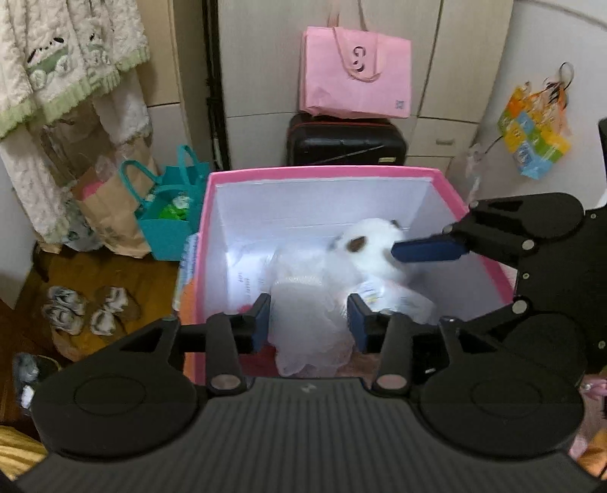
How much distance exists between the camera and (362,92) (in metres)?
0.72

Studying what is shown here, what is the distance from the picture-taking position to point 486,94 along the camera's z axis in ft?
2.94

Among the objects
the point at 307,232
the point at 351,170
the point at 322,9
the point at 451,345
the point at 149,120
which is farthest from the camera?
the point at 149,120

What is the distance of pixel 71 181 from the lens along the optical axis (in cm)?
80.3

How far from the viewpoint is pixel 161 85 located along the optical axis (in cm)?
80.6

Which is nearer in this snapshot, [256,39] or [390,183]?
[390,183]

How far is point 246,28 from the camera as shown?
0.64 metres

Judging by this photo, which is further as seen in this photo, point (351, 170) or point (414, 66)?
point (414, 66)

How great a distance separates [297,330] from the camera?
13.3 cm

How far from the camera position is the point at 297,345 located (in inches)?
5.25

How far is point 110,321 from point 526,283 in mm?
1116

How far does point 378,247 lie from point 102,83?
0.80m

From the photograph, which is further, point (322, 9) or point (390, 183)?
point (322, 9)

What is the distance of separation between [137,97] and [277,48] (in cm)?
51.2

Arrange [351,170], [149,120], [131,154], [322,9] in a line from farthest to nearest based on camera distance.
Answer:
1. [149,120]
2. [131,154]
3. [322,9]
4. [351,170]

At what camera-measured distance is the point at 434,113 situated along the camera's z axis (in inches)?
37.65

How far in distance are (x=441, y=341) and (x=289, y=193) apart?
0.18 meters

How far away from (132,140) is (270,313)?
984 mm

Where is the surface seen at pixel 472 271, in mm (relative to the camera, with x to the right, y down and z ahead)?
(137, 31, 204)

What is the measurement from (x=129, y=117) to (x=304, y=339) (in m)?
1.00

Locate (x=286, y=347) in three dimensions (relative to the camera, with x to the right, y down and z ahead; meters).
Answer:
(-0.010, 0.057, 0.135)

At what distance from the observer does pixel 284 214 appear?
0.839 ft

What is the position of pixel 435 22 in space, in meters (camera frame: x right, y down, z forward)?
(0.431, -0.704, 0.673)
